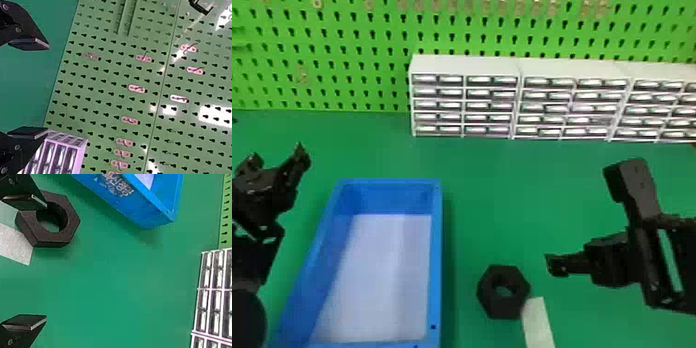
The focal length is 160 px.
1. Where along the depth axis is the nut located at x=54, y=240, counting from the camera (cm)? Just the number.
25.4
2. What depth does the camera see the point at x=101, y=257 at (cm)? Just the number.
36.4
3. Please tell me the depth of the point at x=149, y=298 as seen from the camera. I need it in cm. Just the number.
44.7
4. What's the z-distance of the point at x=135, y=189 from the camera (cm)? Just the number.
32.9
